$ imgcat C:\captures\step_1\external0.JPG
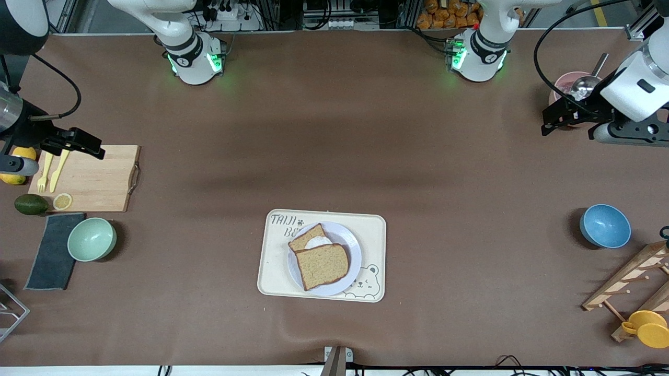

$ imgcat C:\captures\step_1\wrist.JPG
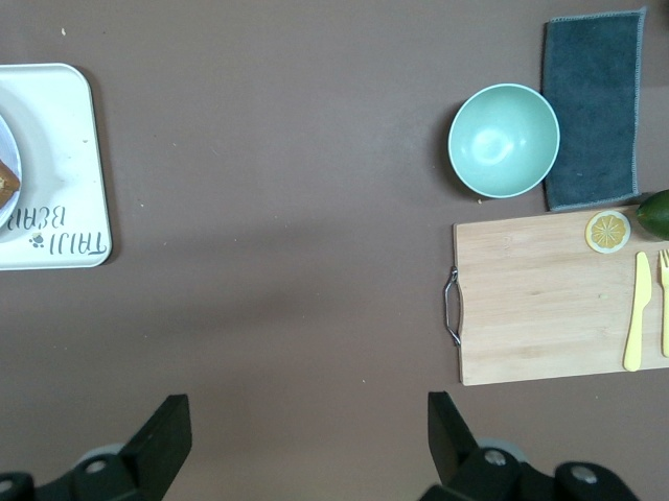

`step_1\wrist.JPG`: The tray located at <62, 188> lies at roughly 0.544 metres from the camera.
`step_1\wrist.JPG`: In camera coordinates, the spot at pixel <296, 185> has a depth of 0.541 metres.
